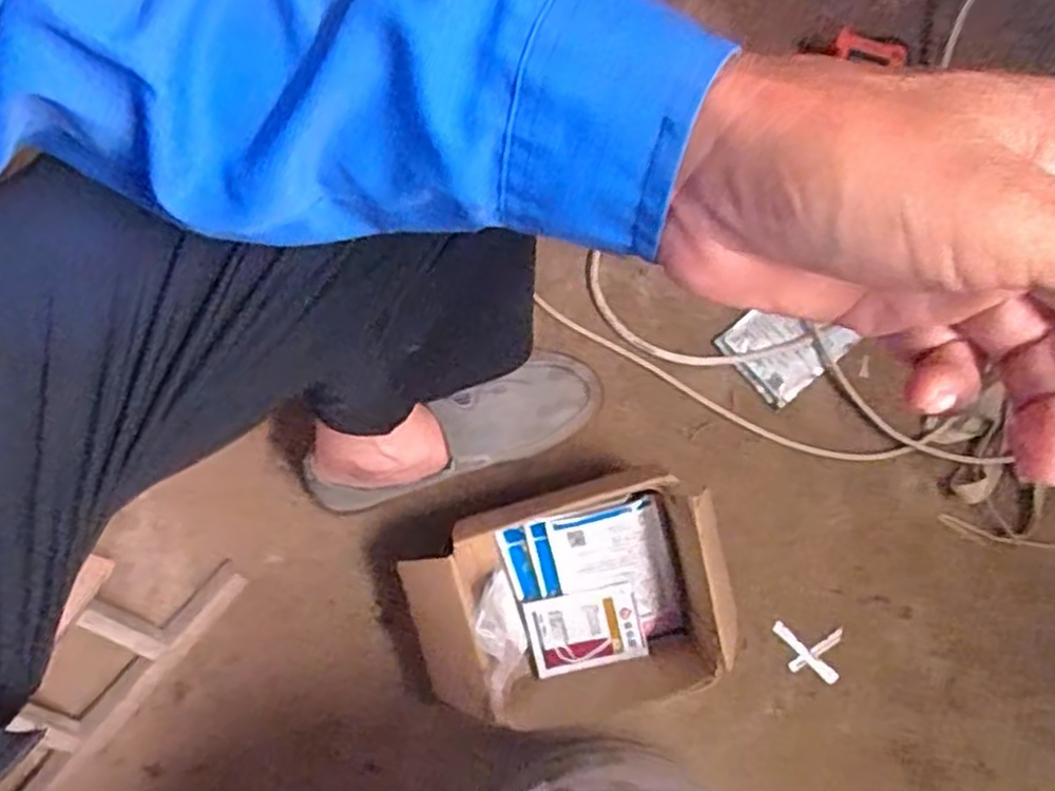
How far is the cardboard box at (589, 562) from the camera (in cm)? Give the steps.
Endpoints: (421, 651), (724, 562)
Physical size ≈ 26.6 cm
Size in pixels = √((724 - 421)² + (651 - 562)²) = 316 px
Focal length ≈ 790 px
Depth = focal length × physical size / size in pixels = 790 × 26.6 / 316 = 66.5 cm
